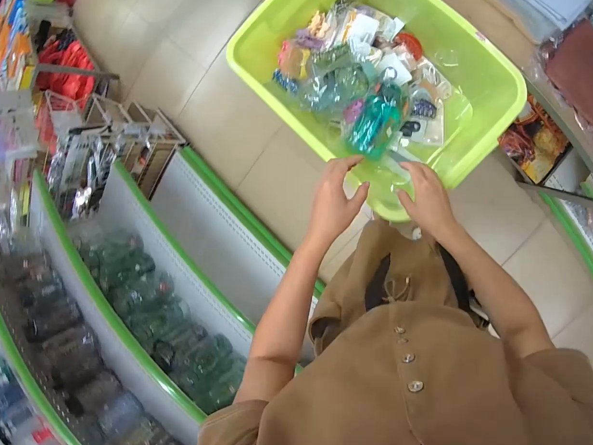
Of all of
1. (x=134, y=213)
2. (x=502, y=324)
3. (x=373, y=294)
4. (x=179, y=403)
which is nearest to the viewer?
(x=502, y=324)

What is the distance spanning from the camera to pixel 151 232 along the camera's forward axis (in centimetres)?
105.0

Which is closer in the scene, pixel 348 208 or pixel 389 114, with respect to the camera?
pixel 348 208

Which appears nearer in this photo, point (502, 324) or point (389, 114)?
point (502, 324)

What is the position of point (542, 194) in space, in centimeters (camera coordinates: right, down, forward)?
(99.4, -11.0, 89.1)

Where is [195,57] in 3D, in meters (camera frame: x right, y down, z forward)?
(-0.590, -0.906, 1.395)

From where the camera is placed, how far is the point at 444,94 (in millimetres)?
663

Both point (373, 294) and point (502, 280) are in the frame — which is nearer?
point (502, 280)

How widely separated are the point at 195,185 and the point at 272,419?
1.320 metres

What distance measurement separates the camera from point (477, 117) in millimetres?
647

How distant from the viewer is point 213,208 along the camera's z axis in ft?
4.449

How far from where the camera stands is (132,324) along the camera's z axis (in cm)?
86.4

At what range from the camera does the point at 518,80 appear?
1.221ft

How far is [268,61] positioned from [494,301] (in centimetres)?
70.5

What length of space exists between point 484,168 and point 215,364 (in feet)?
4.530

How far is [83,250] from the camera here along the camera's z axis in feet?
3.096

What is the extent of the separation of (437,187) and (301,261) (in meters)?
0.238

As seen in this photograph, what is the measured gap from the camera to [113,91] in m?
1.727

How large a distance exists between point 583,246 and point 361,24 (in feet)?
3.964

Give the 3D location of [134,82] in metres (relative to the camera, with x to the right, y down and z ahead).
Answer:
(-1.123, -0.920, 1.621)

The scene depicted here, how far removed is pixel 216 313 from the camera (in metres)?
1.012

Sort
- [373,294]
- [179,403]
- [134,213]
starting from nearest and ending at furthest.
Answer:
[373,294] < [179,403] < [134,213]

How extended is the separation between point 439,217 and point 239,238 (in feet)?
3.404
